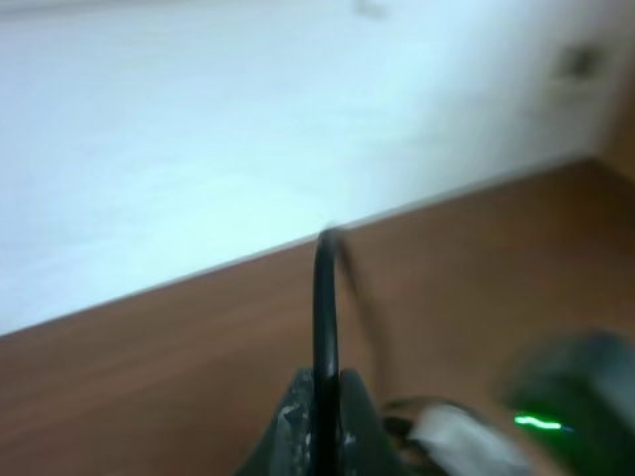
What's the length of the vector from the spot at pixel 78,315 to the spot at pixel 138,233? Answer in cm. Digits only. 15.2
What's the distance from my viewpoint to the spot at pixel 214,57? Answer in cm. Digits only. 45.6
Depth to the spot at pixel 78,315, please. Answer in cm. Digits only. 58.9
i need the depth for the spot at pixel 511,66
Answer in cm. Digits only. 64.1
